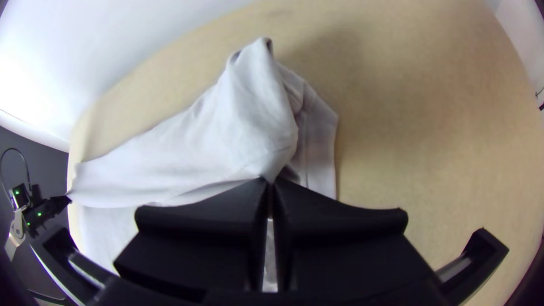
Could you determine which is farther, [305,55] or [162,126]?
[162,126]

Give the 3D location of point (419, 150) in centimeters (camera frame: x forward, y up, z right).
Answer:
(10.8, -1.5, 10.5)

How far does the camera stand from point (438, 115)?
0.350 feet

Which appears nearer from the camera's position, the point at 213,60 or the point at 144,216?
the point at 144,216

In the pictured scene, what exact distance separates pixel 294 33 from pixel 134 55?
12.72 inches

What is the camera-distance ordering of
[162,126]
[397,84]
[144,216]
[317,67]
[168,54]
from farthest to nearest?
[168,54]
[162,126]
[317,67]
[397,84]
[144,216]

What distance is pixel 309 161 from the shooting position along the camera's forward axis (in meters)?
0.130

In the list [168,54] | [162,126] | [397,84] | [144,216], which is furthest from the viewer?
[168,54]

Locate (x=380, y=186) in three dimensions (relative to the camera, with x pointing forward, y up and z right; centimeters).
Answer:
(11.3, -3.9, 7.4)

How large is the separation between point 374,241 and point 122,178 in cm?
30.1

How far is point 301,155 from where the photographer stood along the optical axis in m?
0.133

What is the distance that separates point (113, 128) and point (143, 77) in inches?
4.39

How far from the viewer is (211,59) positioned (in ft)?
0.676

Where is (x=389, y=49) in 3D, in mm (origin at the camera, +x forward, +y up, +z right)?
(135, 69, 101)

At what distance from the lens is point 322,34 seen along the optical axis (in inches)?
6.37

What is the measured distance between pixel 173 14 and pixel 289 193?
1.025ft

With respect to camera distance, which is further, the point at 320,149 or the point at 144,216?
the point at 320,149

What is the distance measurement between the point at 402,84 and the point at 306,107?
0.264 feet

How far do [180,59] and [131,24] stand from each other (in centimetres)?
14.0

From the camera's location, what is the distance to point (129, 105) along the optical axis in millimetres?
259

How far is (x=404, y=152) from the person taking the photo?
11.2 centimetres

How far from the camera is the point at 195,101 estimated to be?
19.1 centimetres

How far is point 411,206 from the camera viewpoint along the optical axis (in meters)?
0.100
